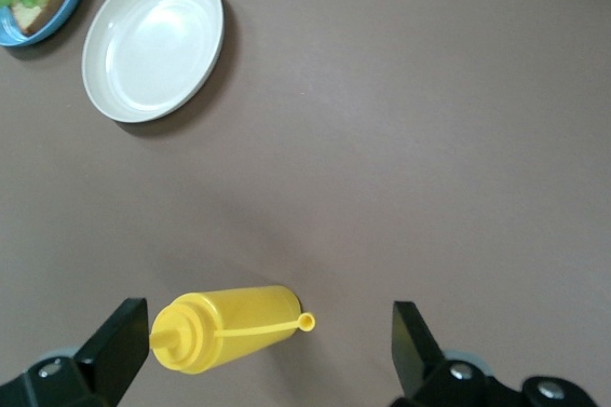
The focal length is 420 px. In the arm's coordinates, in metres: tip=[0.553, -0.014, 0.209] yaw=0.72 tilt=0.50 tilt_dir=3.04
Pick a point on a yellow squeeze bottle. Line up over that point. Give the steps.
Yellow squeeze bottle: pixel (211, 329)
Where the gripper would land: (375, 284)
Gap right in the picture ≈ -0.074 m
Gap up in the picture ≈ -0.019 m
Picture right, in the arm's axes = (cos(yaw), sin(yaw)) = (cos(0.72), sin(0.72)) = (0.752, 0.659)
Picture up, in the arm's axes = (-sin(yaw), cos(yaw)) = (-0.659, 0.752)
Move = gap right × picture right + gap up × picture up = -0.074 × (0.752, 0.659) + (-0.019) × (-0.659, 0.752) = (-0.043, -0.063) m
New position = tip + move = (0.553, -0.014) + (-0.043, -0.063) = (0.510, -0.077) m
Distance to move = √((-0.043)² + (-0.063)²) = 0.076 m
Already lined up (within 0.02 m)? 0.076 ≥ 0.02, so no
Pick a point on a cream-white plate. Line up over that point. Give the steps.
Cream-white plate: pixel (153, 41)
Where the gripper would land: (375, 284)
Gap right in the picture ≈ -0.252 m
Gap up in the picture ≈ 0.283 m
Picture right, in the arm's axes = (cos(yaw), sin(yaw)) = (cos(0.72), sin(0.72)) = (0.752, 0.659)
Picture up, in the arm's axes = (-sin(yaw), cos(yaw)) = (-0.659, 0.752)
Move = gap right × picture right + gap up × picture up = -0.252 × (0.752, 0.659) + 0.283 × (-0.659, 0.752) = (-0.376, 0.047) m
New position = tip + move = (0.553, -0.014) + (-0.376, 0.047) = (0.177, 0.033) m
Distance to move = √((-0.376)² + 0.047²) = 0.379 m
Already lined up (within 0.02 m)? 0.379 ≥ 0.02, so no
